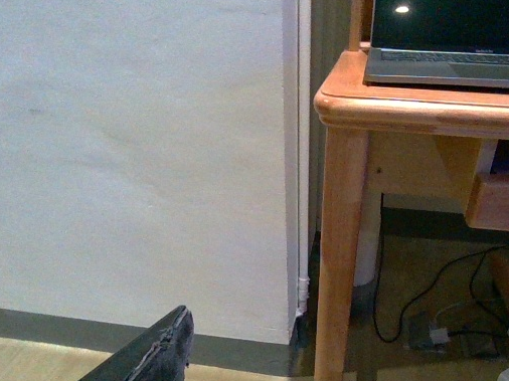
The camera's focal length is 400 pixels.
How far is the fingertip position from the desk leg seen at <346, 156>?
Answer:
27.9 cm
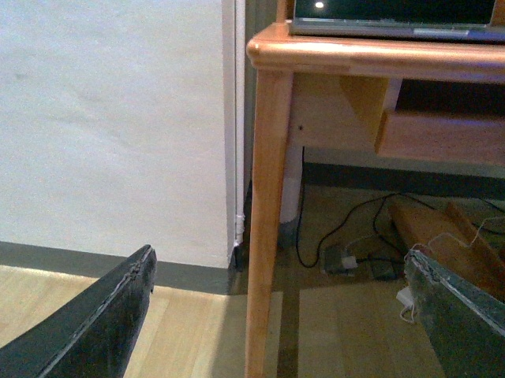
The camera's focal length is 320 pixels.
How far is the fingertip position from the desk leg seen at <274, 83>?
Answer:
27.4 cm
